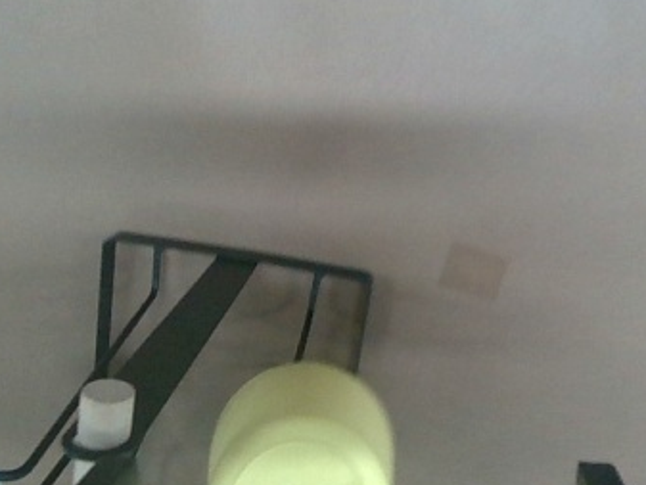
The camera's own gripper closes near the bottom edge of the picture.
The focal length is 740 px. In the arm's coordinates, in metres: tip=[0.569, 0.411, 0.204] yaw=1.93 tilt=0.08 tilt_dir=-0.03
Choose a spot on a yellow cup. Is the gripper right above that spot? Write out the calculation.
Yellow cup: at (299, 482)
Where the gripper would land: (399, 251)
Offset right in the picture ≈ -0.026 m
Offset up in the picture ≈ -0.034 m
Picture right, in the arm's axes = (cos(yaw), sin(yaw)) = (cos(1.93), sin(1.93)) = (-0.352, 0.936)
Picture up, in the arm's axes = (-sin(yaw), cos(yaw)) = (-0.936, -0.352)
Move = offset right × picture right + offset up × picture up = -0.026 × (-0.352, 0.936) + (-0.034) × (-0.936, -0.352) = (0.041, -0.012) m
Target = tip + move = (0.569, 0.411) + (0.041, -0.012) = (0.610, 0.399) m
Distance to move = √(0.041² + (-0.012)²) = 0.043 m
Lined up (within 0.02 m)? 0.043 ≥ 0.02, so no
